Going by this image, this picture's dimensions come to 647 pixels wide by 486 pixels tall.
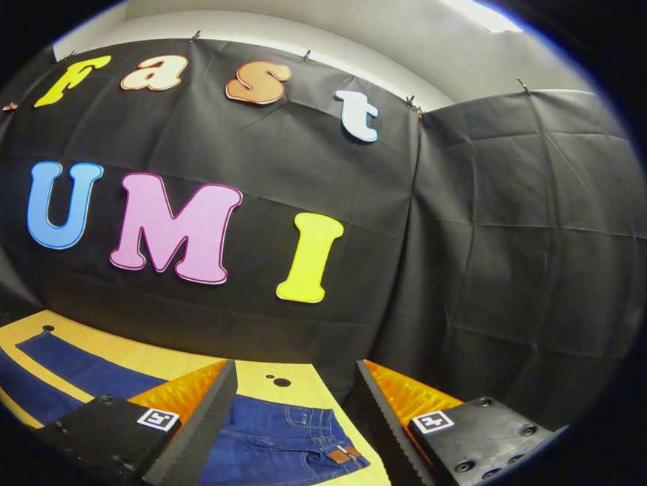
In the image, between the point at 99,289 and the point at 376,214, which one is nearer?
the point at 99,289

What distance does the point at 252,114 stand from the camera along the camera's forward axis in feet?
1.801

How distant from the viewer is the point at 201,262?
1.741 feet

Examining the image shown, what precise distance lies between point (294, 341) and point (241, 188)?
51.2cm

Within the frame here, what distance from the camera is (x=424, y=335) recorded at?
25.84 inches

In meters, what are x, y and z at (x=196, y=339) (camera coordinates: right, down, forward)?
(-0.336, 0.295, 0.531)

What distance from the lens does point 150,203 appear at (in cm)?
46.8

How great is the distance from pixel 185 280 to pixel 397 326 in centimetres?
64.1

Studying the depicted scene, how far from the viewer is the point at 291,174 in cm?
60.5

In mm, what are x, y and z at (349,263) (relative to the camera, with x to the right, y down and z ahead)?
(79, 69, 704)

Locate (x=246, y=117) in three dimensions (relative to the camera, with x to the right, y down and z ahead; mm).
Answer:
(-195, -387, 542)

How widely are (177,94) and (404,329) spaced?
1048 millimetres

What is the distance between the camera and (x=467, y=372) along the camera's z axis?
0.505m

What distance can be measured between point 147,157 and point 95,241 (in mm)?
282

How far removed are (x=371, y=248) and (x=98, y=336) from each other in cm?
87.6

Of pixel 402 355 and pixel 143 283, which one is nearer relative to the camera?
pixel 143 283

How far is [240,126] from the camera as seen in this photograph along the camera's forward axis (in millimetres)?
536

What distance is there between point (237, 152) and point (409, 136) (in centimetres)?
61.6

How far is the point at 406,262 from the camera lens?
0.728 meters

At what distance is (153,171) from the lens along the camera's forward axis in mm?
464

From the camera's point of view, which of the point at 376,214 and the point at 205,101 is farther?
the point at 376,214
